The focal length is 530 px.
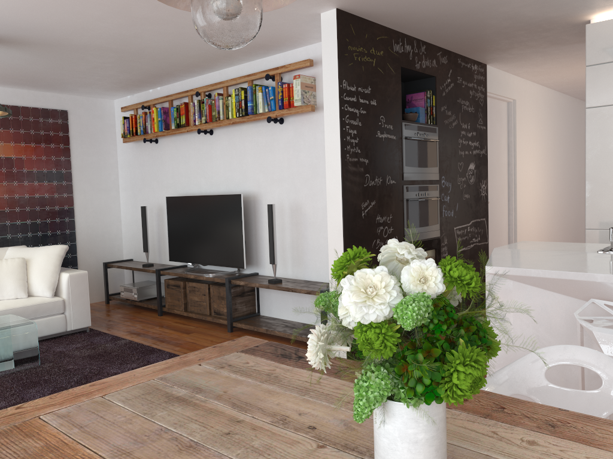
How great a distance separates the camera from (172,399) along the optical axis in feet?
4.58

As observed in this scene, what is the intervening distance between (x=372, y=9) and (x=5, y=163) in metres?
4.32

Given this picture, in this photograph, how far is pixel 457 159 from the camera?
4.97 meters

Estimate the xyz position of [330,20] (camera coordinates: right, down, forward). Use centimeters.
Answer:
(17, -144, 364)

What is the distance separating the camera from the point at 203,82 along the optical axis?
17.9 ft

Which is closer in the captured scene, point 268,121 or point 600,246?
point 600,246

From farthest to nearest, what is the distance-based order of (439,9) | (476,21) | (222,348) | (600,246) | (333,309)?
1. (476,21)
2. (439,9)
3. (600,246)
4. (222,348)
5. (333,309)

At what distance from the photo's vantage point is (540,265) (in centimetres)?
255

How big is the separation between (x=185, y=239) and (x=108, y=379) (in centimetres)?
405

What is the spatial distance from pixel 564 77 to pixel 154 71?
463 centimetres

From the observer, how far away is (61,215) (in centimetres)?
619

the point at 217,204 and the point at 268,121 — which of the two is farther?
the point at 217,204

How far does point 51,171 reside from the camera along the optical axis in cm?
610

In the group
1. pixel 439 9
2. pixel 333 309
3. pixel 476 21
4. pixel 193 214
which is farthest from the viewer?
pixel 193 214

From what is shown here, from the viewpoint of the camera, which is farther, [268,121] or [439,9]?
[268,121]

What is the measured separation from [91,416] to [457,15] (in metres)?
3.63

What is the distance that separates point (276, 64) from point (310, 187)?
3.85 feet

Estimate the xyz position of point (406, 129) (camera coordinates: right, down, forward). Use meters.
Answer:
(0.81, -0.81, 4.28)

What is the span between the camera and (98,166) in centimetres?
653

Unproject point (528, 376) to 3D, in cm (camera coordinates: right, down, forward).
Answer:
(76, 50, 182)

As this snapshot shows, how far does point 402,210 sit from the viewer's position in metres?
4.28

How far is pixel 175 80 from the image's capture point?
5659 millimetres

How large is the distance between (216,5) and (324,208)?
11.1 feet
